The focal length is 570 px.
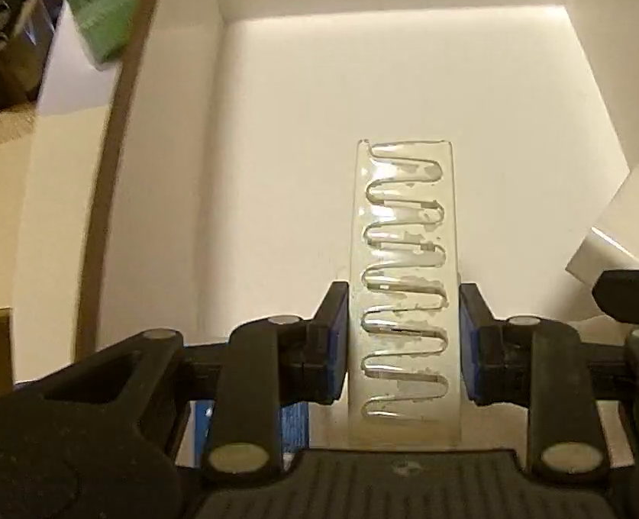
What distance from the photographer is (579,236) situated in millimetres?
281

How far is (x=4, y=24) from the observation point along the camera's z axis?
1.10 m

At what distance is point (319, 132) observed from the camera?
0.32 m

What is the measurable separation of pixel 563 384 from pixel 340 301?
0.07 meters

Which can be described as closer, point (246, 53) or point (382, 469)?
point (382, 469)

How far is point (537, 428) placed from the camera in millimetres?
70

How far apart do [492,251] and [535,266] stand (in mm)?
24

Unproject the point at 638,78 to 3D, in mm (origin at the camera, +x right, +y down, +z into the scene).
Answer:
(171, -94, 261)

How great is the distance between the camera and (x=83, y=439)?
0.219 feet

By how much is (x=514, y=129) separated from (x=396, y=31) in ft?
0.34

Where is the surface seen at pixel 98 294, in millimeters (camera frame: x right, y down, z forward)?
(-71, 13, 175)

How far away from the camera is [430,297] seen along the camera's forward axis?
0.467 ft

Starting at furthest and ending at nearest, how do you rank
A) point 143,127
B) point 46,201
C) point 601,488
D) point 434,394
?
point 46,201, point 143,127, point 434,394, point 601,488

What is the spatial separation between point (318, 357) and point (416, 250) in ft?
0.16

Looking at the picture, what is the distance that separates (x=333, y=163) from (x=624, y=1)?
7.48 inches

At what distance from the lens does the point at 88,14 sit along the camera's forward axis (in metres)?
0.32

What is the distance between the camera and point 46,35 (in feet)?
4.34

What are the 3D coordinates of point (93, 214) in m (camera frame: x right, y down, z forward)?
(-0.077, -0.013, 0.182)

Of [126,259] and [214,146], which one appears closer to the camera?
[126,259]

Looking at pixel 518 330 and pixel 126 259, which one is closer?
pixel 518 330

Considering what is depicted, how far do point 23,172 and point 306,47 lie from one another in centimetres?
50.4

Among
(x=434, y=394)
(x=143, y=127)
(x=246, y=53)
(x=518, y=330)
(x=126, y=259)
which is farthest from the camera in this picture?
(x=246, y=53)

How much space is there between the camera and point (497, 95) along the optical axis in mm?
322
